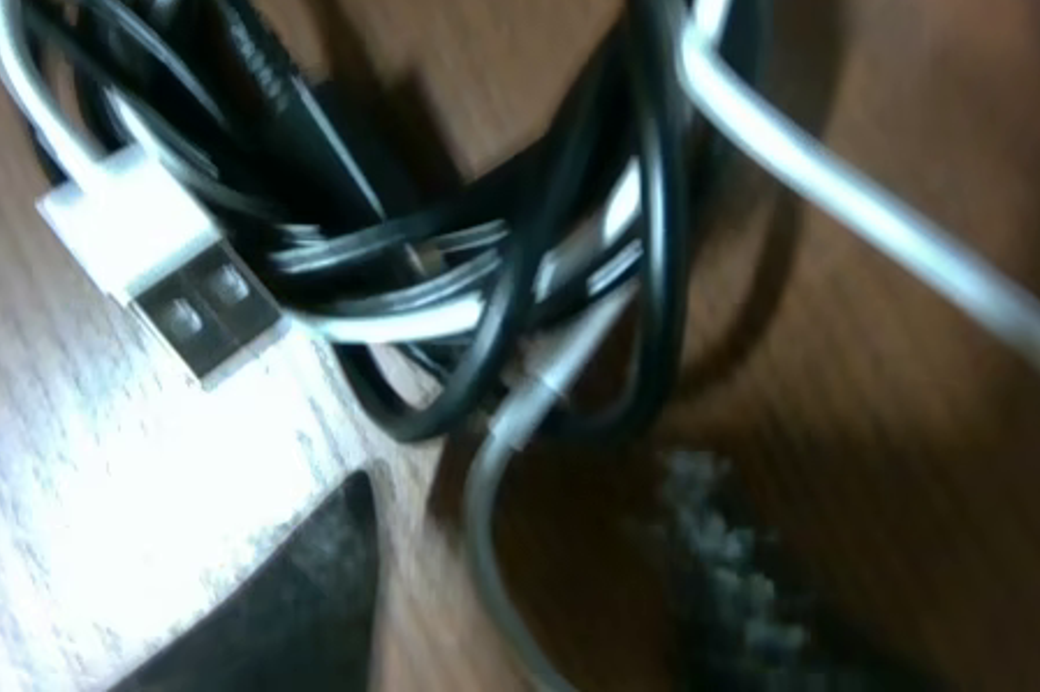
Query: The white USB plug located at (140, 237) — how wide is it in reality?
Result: 1.4 centimeters
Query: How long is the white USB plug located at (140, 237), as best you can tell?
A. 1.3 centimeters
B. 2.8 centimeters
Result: B. 2.8 centimeters
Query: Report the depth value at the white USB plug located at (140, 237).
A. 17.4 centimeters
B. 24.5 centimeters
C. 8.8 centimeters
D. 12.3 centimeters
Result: C. 8.8 centimeters
